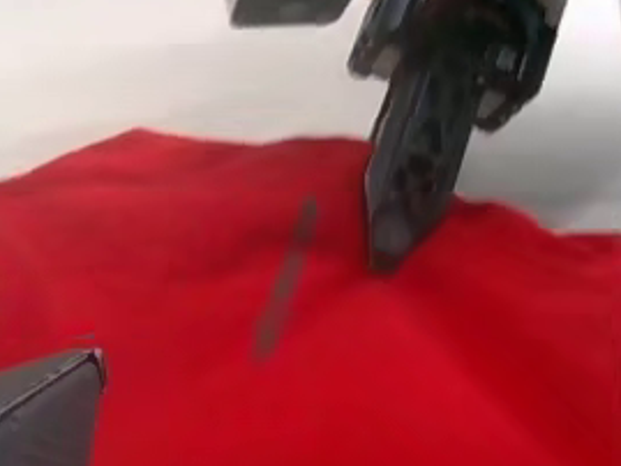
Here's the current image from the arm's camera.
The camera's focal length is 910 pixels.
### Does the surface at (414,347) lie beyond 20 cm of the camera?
Yes.

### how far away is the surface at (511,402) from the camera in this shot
23.2 cm.

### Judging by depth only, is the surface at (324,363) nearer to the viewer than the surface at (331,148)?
Yes.

